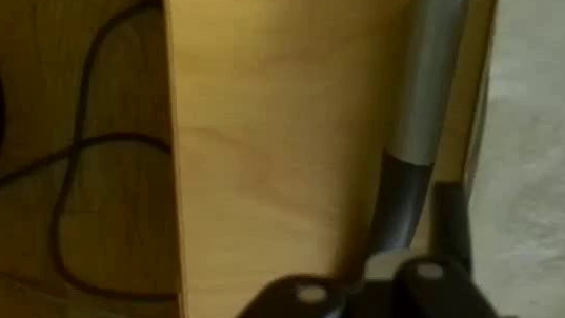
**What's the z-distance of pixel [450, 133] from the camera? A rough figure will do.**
Around 12 inches.

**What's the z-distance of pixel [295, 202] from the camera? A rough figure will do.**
Around 12 inches.

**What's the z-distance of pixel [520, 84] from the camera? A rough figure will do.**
Around 7 inches.

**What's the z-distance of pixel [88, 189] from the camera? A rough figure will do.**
Around 43 inches.

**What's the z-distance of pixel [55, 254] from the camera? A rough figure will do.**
Around 44 inches.

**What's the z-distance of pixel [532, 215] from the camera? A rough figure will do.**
Around 7 inches.

